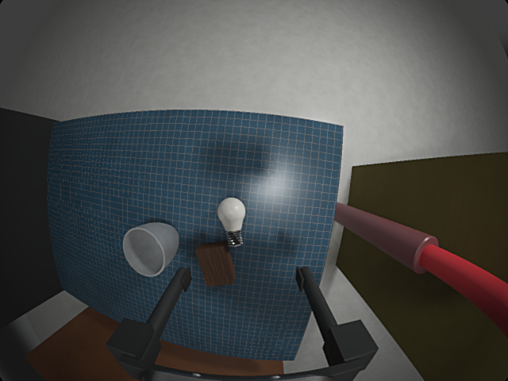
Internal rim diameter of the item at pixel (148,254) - 7.3 cm
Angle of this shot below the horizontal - 85°
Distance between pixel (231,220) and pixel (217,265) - 8.4 cm
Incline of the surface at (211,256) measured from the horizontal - 0°
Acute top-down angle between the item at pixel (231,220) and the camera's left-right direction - 85°
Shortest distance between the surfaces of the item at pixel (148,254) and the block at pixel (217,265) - 3.1 cm
